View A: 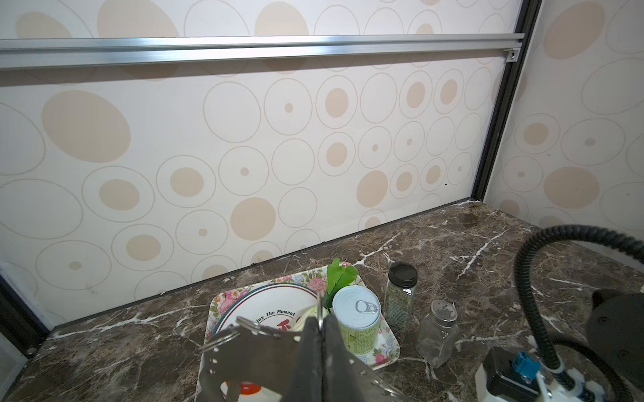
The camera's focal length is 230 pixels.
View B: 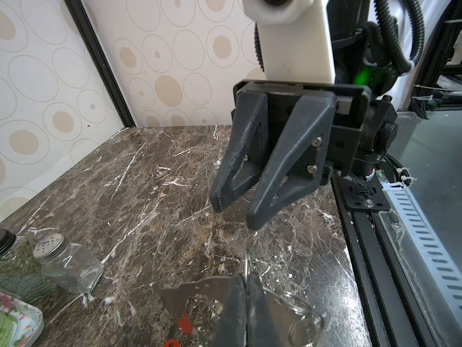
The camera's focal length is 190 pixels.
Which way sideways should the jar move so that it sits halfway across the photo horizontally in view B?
right
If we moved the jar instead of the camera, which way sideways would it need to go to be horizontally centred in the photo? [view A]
left
